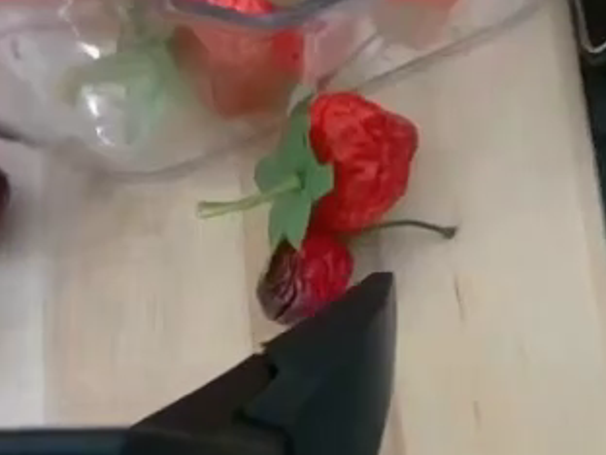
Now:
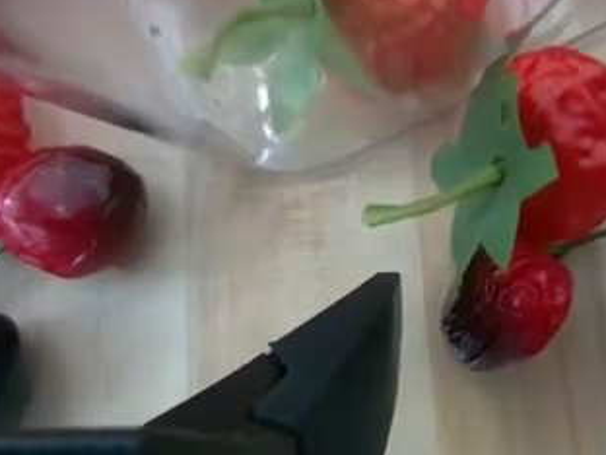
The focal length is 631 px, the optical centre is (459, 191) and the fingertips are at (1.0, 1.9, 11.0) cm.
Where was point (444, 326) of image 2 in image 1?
[258, 292]
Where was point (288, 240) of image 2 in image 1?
[132, 227]
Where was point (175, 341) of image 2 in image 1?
[32, 307]
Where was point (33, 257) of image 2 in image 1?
out of view
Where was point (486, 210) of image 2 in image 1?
[290, 208]
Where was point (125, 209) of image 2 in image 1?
out of view
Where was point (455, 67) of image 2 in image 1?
[276, 99]
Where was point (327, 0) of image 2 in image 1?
[171, 46]
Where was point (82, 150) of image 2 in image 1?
out of view
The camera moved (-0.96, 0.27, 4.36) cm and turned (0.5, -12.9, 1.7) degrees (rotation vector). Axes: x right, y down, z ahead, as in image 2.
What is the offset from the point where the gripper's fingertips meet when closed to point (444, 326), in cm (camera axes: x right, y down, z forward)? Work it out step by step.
Same point in image 1: (258, 292)
Lens distortion: small
Without the rotation = (258, 292) rotated by (-0.5, 12.9, -1.7) degrees = (409, 297)
Parallax in x = 409 − 444 = -35 px
Pixels from centre = 409 − 459 = -50 px
Depth = (focal length × move right − pixels from centre × move ahead) ÷ parallax = (631 × (-0.96) − (-50) × 4.36) ÷ (-35) = (-605.76 − (-218)) ÷ (-35) = -387.76 ÷ (-35) = 11.1 cm
Right of the camera = (x − centre x) × depth ÷ focal length = (444 − 459) × 11.1 ÷ 631 = -0.3 cm
Down from the camera = (y − centre y) × depth ÷ focal length = (326 − 191) × 11.1 ÷ 631 = 2.4 cm
From the fingertips = (right, down, depth) − fingertips = (-0.3, 2.4, 11.1) − (1.0, 1.9, 11.0) = (-1.3, 0.5, 0.1) cm
Between the fingers? yes
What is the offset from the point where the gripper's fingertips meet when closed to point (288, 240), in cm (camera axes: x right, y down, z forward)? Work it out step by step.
Same point in image 1: (132, 227)
Lens distortion: small, but the parallax is too slight for a reliable depth
Depth ≈ 11.9 cm
Right of the camera = (x − centre x) × depth ÷ focal length = (288 − 459) × 11.9 ÷ 631 = -3.2 cm
Down from the camera = (y − centre y) × depth ÷ focal length = (240 − 191) × 11.9 ÷ 631 = 0.9 cm
From the fingertips = (right, down, depth) − fingertips = (-3.2, 0.9, 11.9) − (1.0, 1.9, 11.0) = (-4.2, -1.0, 0.9) cm
Between the fingers? maybe
